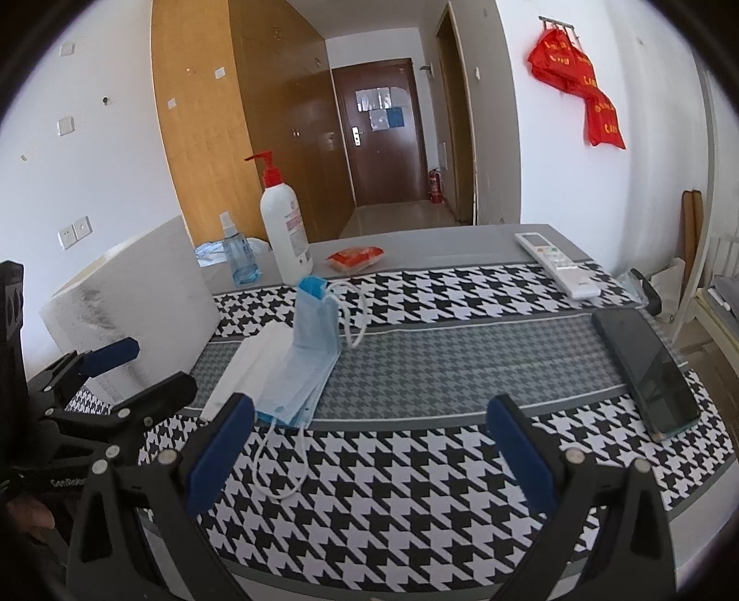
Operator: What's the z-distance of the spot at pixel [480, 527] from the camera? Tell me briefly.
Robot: The spot at pixel [480, 527] appears at a camera distance of 4.8 in.
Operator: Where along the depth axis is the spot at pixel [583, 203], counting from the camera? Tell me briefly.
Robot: The camera sees the spot at pixel [583, 203] at a depth of 40.6 in.
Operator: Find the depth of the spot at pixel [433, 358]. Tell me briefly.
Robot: The camera sees the spot at pixel [433, 358] at a depth of 9.6 in.
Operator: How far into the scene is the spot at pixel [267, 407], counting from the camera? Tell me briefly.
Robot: The z-distance from the camera to the spot at pixel [267, 407] is 8.0 in.
